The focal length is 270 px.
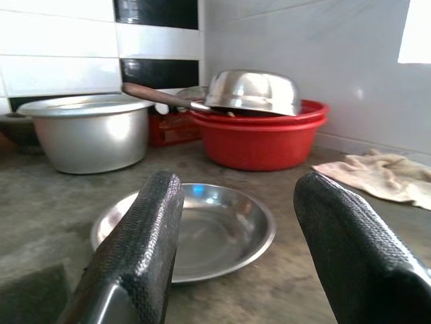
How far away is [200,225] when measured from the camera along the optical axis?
0.329 m

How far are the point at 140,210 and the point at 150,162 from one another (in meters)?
0.508

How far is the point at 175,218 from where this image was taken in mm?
86

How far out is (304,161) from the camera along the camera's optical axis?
559 mm

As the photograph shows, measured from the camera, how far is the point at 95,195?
42.6 cm

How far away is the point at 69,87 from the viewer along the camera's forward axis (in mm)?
755

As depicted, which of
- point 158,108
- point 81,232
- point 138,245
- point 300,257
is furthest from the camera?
point 158,108

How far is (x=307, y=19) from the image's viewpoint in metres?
0.641

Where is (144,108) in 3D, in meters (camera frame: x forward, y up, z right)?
(0.524, 0.094, -0.138)

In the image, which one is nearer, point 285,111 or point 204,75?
point 285,111

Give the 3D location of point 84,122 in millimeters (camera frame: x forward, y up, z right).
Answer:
(450, 59, -217)

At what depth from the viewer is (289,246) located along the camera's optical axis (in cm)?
29.6

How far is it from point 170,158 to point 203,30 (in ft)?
1.843

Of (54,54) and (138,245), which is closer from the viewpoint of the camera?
(138,245)

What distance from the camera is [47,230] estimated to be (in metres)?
0.333

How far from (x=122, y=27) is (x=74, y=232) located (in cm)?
67.0

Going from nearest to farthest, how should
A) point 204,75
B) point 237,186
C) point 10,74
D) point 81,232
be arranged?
point 81,232, point 237,186, point 10,74, point 204,75

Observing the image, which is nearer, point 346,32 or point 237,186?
point 237,186

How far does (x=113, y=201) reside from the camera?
0.405m

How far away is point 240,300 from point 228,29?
0.814 m

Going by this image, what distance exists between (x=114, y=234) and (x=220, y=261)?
0.230 m

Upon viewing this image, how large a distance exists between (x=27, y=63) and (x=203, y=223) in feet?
2.177

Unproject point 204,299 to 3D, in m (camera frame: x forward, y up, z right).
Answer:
(0.233, -0.120, -0.010)
